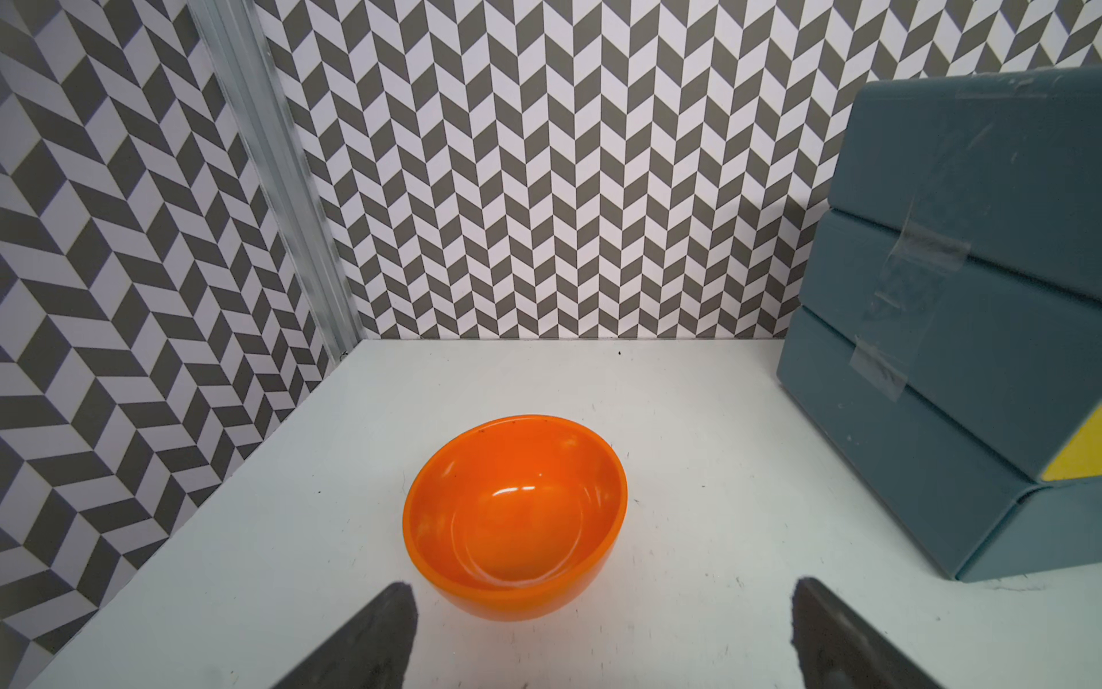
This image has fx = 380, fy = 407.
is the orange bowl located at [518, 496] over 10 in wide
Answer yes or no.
No
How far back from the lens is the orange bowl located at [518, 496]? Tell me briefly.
I'd say 10.4 in.
